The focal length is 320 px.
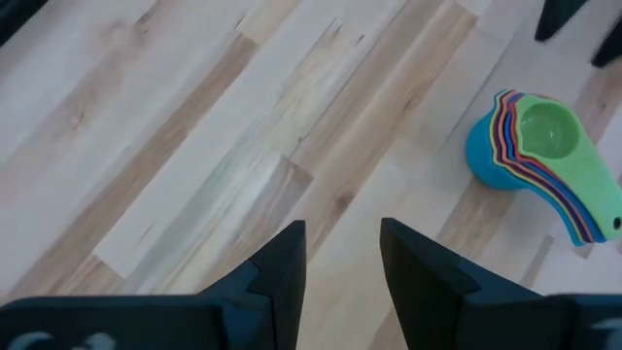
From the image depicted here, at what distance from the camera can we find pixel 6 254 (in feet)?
0.976

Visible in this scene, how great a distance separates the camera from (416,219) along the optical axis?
1.023 ft

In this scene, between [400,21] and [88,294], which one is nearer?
[88,294]

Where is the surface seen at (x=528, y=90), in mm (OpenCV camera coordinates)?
(235, -96, 341)

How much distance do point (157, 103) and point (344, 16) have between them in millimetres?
226

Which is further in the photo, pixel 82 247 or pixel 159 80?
pixel 159 80

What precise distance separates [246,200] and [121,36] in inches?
9.16

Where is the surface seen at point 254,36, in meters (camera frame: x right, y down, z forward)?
(-0.066, -0.157, 0.346)

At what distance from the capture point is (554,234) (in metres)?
0.312

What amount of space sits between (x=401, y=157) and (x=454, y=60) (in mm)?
128

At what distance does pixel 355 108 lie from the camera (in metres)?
0.332

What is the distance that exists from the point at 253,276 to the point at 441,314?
0.040m

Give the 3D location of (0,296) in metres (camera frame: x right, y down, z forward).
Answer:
(-0.291, 0.109, 0.290)

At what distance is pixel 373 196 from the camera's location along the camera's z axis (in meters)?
0.315

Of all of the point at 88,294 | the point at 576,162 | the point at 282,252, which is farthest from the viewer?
the point at 88,294

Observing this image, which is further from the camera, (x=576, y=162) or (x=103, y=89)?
(x=103, y=89)

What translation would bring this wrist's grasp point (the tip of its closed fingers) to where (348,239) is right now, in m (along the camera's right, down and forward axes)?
(0.023, 0.041, 0.197)

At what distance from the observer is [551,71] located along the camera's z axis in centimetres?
34.6

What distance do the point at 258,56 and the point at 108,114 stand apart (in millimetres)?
168

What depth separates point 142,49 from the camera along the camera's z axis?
341 millimetres

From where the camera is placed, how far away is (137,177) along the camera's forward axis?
314 mm

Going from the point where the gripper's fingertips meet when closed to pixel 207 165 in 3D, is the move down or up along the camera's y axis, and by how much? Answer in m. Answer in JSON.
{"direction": "up", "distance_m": 0.032}

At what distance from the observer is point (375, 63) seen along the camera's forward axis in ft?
1.125

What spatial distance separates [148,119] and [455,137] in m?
0.322

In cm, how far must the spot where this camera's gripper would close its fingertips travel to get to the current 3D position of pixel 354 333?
22.2

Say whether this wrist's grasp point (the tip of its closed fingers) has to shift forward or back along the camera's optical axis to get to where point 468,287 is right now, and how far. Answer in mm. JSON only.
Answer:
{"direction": "back", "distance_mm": 49}

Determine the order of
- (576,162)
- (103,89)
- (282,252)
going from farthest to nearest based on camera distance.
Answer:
(103,89) > (576,162) > (282,252)
